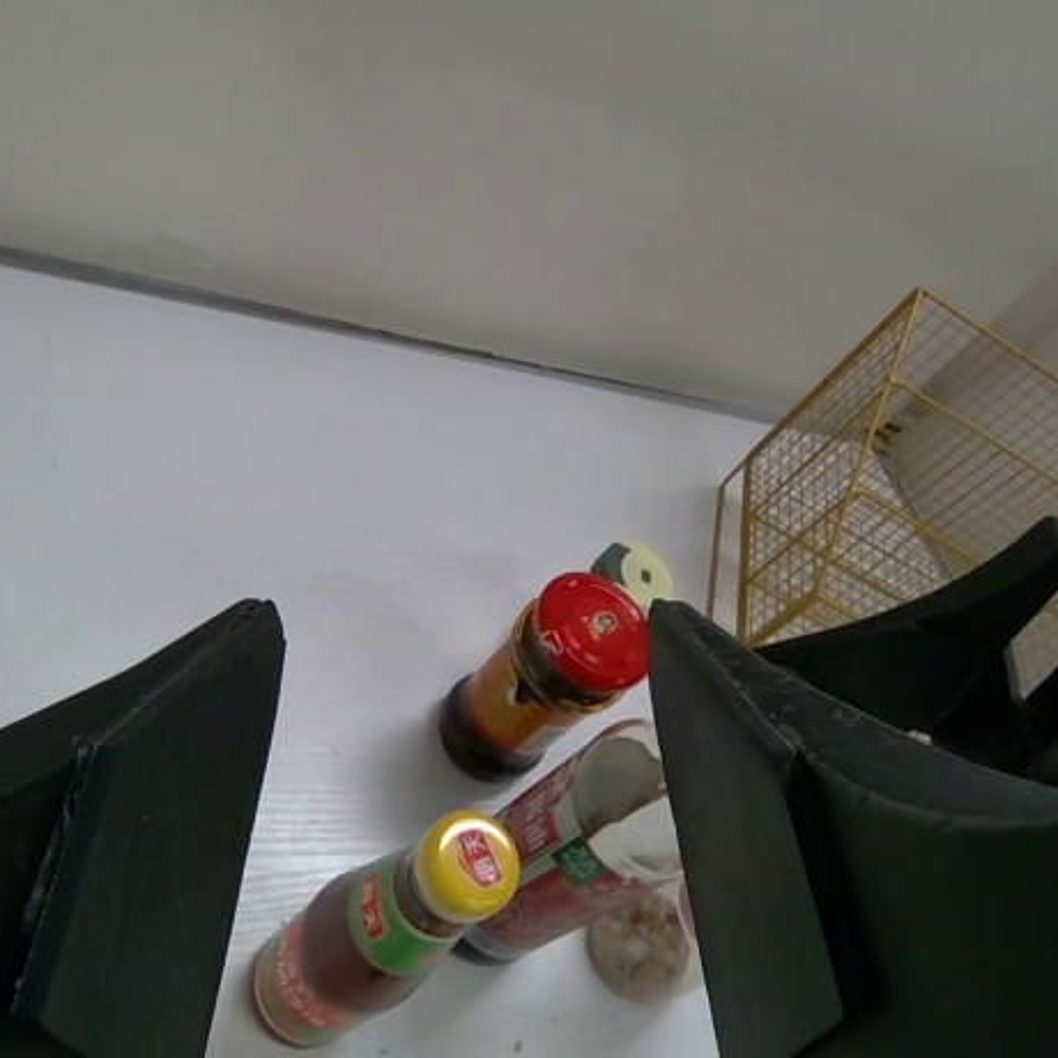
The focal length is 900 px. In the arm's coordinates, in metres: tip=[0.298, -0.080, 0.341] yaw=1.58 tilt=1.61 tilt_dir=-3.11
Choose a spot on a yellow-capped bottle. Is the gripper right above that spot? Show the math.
Yellow-capped bottle: pixel (366, 941)
Going straight down, the gripper lands at: (139, 1036)
Offset right in the picture: about 0.054 m
Offset up in the picture: about 0.010 m
Picture right, in the arm's axes = (cos(yaw), sin(yaw)) = (cos(1.58), sin(1.58)) = (-0.009, 1.000)
Picture up, in the arm's axes = (-sin(yaw), cos(yaw)) = (-1.000, -0.009)
Move = offset right * picture right + offset up * picture up = 0.054 * (-0.009, 1.000) + 0.010 * (-1.000, -0.009) = (-0.010, 0.054) m
New position = tip + move = (0.298, -0.080) + (-0.010, 0.054) = (0.288, -0.026) m
Distance to move = sqrt((-0.010)^2 + 0.054^2) = 0.055 m
Lined up (within 0.02 m)? 0.055 >= 0.02, so no
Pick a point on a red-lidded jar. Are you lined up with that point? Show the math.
Red-lidded jar: pixel (576, 649)
Going straight down, the gripper lands at: (139, 1036)
Offset right in the picture: about 0.141 m
Offset up in the picture: about 0.151 m
Picture right, in the arm's axes = (cos(yaw), sin(yaw)) = (cos(1.58), sin(1.58)) = (-0.009, 1.000)
Picture up, in the arm's axes = (-sin(yaw), cos(yaw)) = (-1.000, -0.009)
Move = offset right * picture right + offset up * picture up = 0.141 * (-0.009, 1.000) + 0.151 * (-1.000, -0.009) = (-0.152, 0.140) m
New position = tip + move = (0.298, -0.080) + (-0.152, 0.140) = (0.146, 0.060) m
Distance to move = sqrt((-0.152)^2 + 0.140^2) = 0.207 m
Lined up (within 0.02 m)? 0.207 >= 0.02, so no
